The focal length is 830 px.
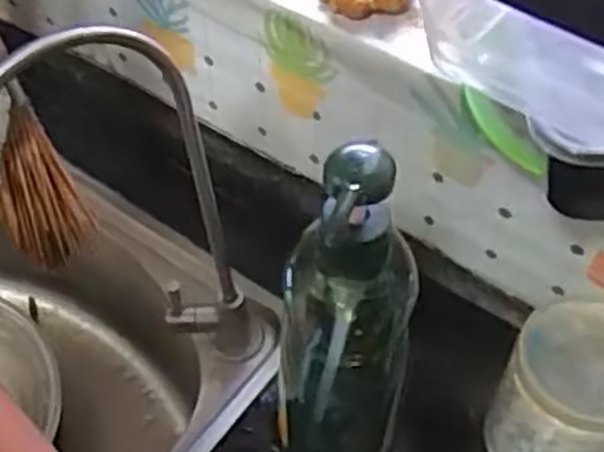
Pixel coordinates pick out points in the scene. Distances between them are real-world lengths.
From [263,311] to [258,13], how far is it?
22.7 cm

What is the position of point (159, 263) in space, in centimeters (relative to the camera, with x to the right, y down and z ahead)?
(-12.2, 3.2, 70.7)

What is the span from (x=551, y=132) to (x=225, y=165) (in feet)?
1.22

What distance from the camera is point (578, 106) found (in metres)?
0.37

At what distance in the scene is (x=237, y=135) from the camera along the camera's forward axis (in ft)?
2.24

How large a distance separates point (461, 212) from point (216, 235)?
169mm

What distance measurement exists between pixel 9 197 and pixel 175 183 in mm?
291

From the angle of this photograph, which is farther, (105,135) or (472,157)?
(105,135)

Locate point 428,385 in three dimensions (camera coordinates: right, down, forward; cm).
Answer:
(10.1, 12.7, 67.0)

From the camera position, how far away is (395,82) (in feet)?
1.76

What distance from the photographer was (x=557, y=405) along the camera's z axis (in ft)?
1.59

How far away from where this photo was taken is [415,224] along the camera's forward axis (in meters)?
0.61

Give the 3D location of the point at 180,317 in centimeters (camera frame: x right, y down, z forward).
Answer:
(-9.1, 6.9, 61.6)

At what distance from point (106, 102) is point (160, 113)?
0.06 metres

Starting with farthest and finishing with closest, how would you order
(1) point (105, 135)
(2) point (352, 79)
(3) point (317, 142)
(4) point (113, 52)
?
(1) point (105, 135) → (4) point (113, 52) → (3) point (317, 142) → (2) point (352, 79)

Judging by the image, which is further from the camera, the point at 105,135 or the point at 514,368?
the point at 105,135

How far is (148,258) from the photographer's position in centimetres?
70.8

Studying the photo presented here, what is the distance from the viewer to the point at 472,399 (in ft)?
2.18

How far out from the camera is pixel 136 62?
70.9 centimetres

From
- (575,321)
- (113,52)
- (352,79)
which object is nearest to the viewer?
(575,321)

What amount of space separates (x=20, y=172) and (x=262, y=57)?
19.6 cm

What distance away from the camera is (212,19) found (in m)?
0.60

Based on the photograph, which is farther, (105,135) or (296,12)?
(105,135)
